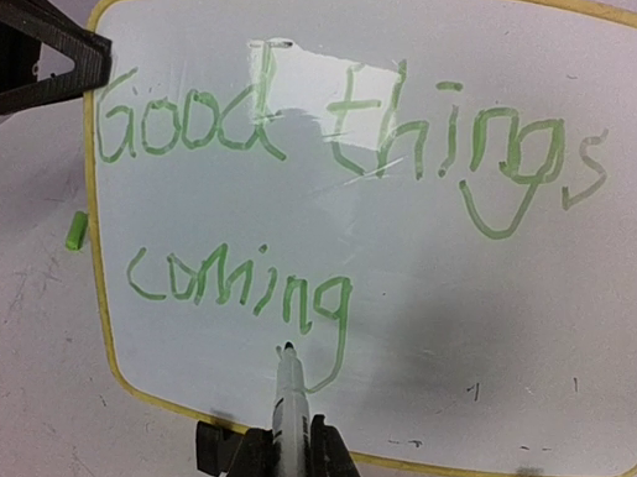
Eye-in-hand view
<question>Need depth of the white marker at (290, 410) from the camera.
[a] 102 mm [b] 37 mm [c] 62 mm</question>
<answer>[a] 102 mm</answer>
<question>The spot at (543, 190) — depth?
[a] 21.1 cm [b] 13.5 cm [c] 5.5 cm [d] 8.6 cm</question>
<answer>[b] 13.5 cm</answer>
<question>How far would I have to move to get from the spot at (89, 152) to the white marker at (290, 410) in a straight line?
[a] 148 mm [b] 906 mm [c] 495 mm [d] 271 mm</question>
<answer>[a] 148 mm</answer>
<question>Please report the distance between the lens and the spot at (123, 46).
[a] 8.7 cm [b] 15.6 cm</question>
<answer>[b] 15.6 cm</answer>
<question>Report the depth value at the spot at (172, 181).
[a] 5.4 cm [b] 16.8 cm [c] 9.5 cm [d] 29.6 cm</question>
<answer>[b] 16.8 cm</answer>
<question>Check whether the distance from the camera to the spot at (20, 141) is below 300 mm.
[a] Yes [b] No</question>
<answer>[b] No</answer>
